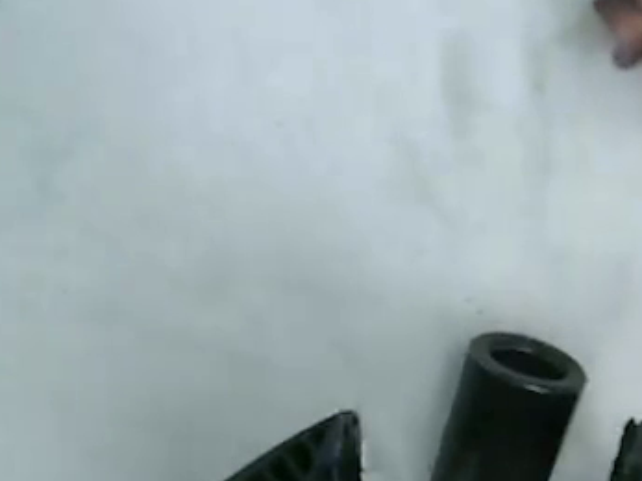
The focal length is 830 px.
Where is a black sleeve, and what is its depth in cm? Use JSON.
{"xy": [498, 450], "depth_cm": 13.9}
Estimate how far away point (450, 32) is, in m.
0.14
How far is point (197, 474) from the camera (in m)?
0.17
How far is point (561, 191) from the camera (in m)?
0.14
